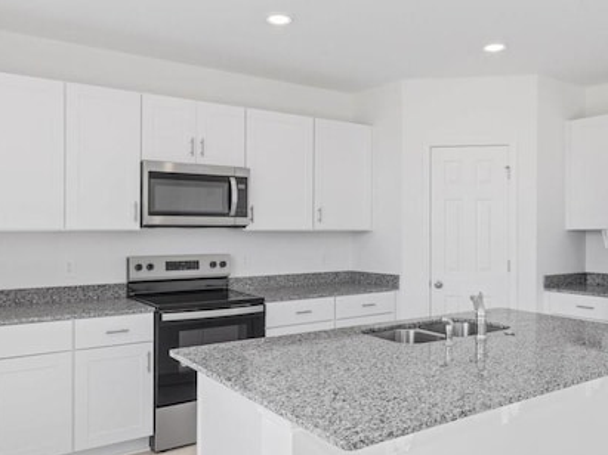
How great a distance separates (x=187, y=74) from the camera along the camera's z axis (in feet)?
13.8

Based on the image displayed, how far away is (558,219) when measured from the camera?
4.43 m

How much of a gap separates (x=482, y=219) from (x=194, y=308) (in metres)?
2.28

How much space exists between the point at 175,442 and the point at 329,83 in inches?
114

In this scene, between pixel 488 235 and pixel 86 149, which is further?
pixel 488 235

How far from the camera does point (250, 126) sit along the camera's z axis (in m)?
4.15

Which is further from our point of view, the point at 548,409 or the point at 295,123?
the point at 295,123

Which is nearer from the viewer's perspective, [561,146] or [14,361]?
[14,361]

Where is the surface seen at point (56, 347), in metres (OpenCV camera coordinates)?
(-1.33, 0.65, 3.17)

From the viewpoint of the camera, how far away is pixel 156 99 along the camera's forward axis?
376 cm

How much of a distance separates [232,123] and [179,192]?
0.65m

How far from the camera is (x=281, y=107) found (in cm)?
468

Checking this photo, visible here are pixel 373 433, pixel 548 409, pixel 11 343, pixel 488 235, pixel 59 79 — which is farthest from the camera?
pixel 488 235

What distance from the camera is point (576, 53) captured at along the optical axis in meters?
3.78

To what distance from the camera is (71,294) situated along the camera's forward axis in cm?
376

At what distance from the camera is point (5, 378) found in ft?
9.97

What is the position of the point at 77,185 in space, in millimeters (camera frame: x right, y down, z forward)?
(-1339, -250, 3485)

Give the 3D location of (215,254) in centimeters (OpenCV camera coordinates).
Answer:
(-66, 20, 433)

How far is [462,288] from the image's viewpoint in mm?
4399

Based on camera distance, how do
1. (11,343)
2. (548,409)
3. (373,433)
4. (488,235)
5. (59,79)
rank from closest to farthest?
1. (373,433)
2. (548,409)
3. (11,343)
4. (59,79)
5. (488,235)

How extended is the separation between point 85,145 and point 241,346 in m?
1.91

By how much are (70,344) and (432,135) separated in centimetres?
295

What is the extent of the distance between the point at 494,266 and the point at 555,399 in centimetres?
226
